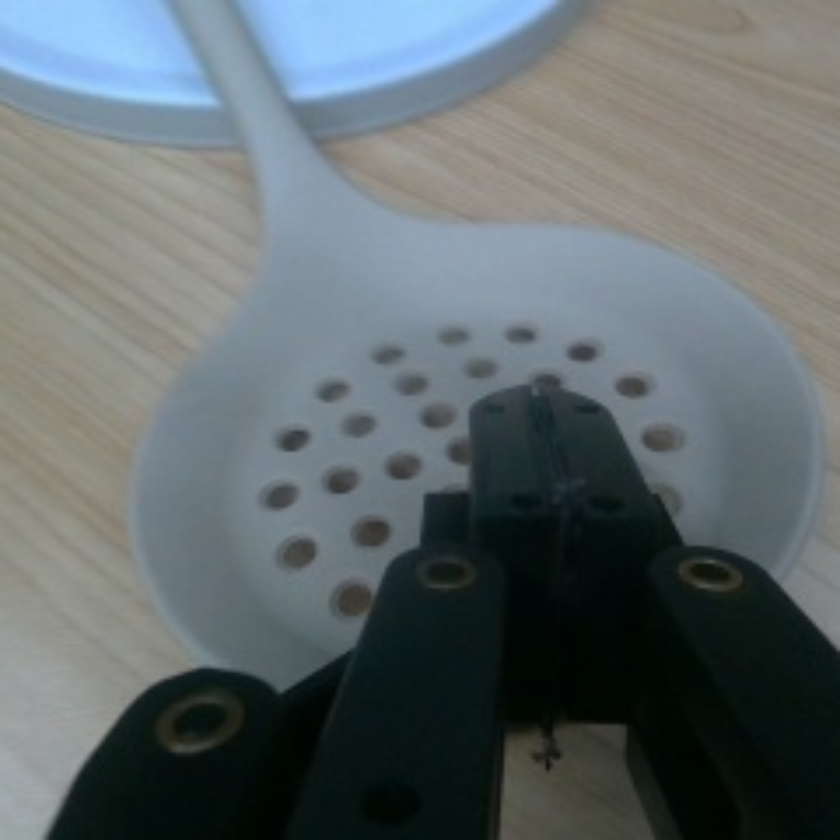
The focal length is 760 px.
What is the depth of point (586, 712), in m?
0.081
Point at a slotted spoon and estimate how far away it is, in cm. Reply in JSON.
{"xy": [411, 313], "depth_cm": 15.4}
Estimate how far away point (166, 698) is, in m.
0.060
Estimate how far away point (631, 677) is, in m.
0.079
